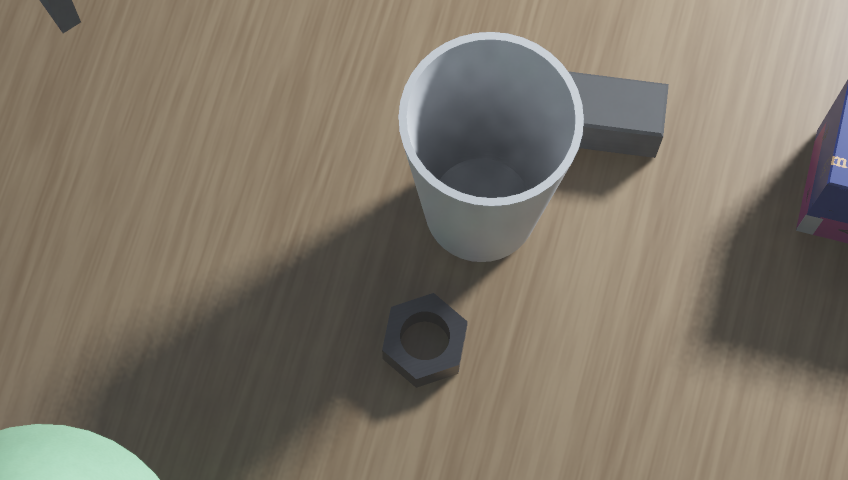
A string stretched from the cup at column 488, row 140 to the nut at column 431, row 314 would measure 7.7 cm.
The distance of the block at column 621, row 114 from pixel column 618, row 118 is about 0.2 cm.
The scene depth at the block at column 621, row 114 is 78.3 cm.
The image puts pixel column 672, row 49 at a depth of 82.2 cm.
